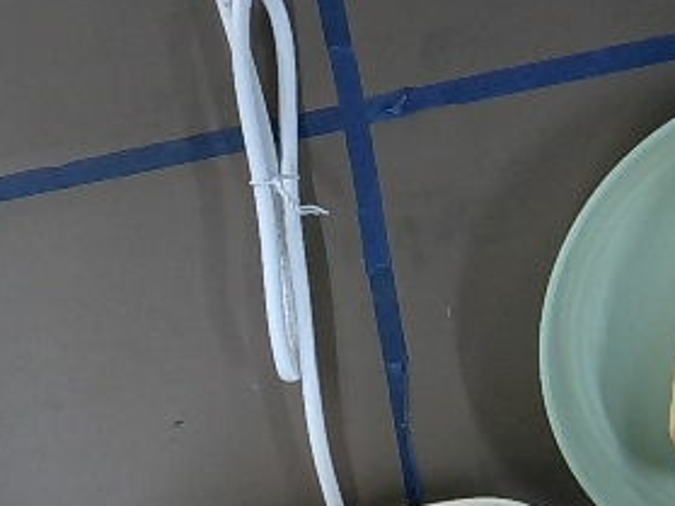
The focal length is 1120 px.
From the camera, how far is the spot at [504, 483]? Answer in a sentence.
Answer:
I'd estimate 46.8 cm.
What's the as-the-crow-flies distance from the spot at [431, 260] to the spot at [47, 144]? Tell me briefly.
Answer:
Looks like 16.0 cm.
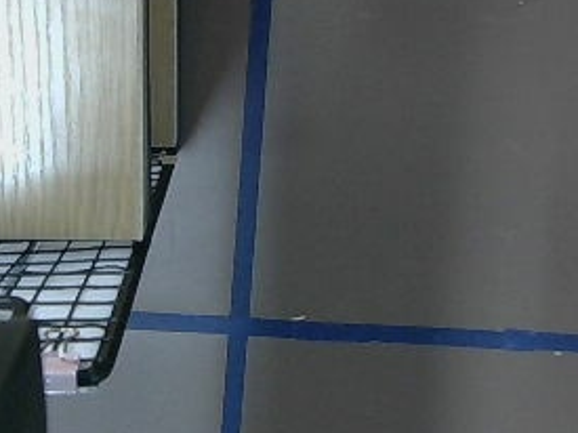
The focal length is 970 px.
From the camera, how far is the spot at [434, 417]? Answer in a sentence.
Answer:
I'd estimate 51.5 cm.
What's the as-the-crow-flies distance from the spot at [434, 417] to the spot at [324, 162]? Tell me briefly.
Answer:
Looks like 14.4 cm.
